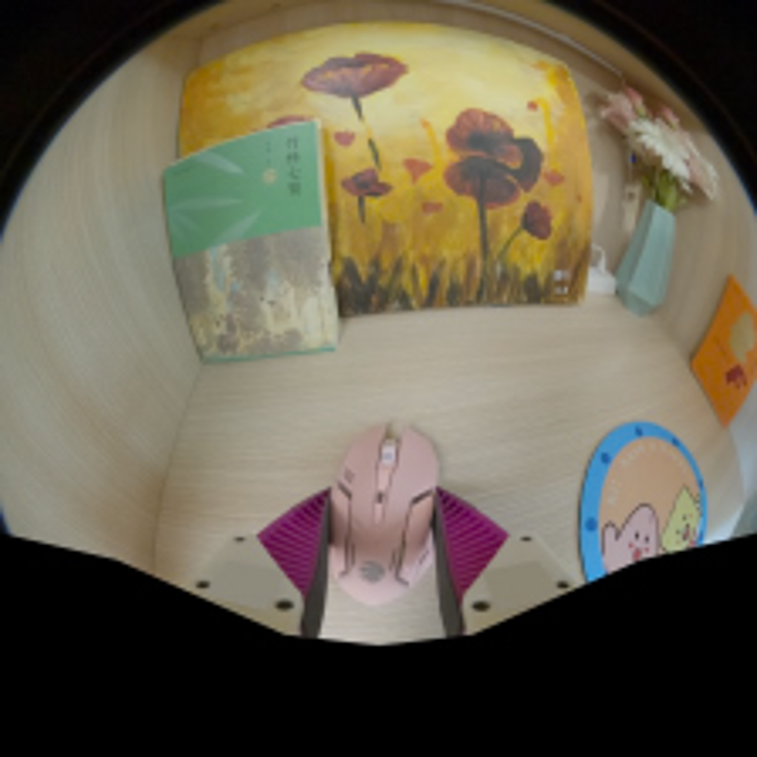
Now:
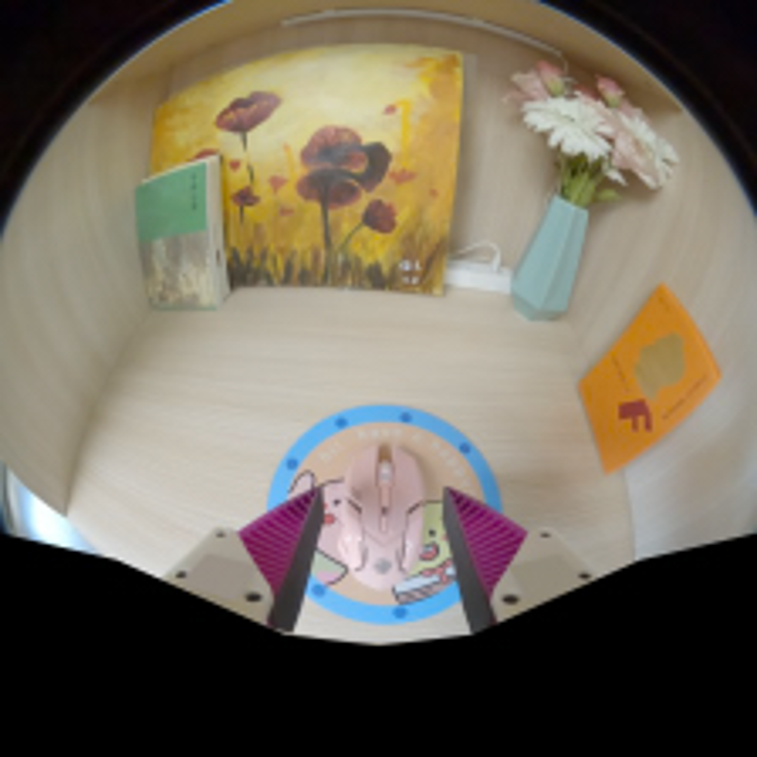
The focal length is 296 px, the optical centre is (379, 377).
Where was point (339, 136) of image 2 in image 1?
[489, 123]
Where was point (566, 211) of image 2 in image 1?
[664, 217]
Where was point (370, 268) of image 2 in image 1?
[527, 280]
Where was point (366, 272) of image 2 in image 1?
[524, 284]
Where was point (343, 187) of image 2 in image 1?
[500, 183]
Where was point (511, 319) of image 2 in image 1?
[631, 318]
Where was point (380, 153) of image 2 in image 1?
[532, 150]
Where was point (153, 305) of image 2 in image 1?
[208, 358]
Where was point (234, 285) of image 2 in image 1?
[347, 314]
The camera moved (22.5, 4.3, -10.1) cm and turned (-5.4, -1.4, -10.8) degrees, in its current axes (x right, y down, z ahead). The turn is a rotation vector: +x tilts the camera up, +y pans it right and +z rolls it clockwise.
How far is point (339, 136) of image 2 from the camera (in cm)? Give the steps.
In image 1: (489, 123)
Lens distortion: too large to triangulate
Estimated depth ≈ 27.8 cm
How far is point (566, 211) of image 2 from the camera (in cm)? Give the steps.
In image 1: (664, 217)
Lens distortion: too large to triangulate
Estimated depth ≈ 27.1 cm
